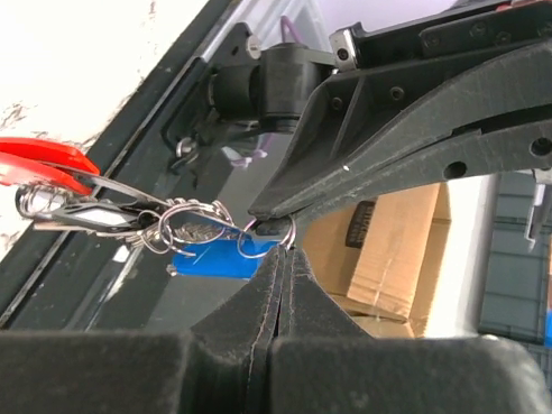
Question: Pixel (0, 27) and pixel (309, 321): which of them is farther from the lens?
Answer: pixel (0, 27)

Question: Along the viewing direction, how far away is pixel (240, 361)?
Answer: 5 centimetres

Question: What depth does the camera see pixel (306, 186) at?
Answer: 16 centimetres

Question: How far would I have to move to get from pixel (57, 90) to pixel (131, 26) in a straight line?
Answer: 10 centimetres

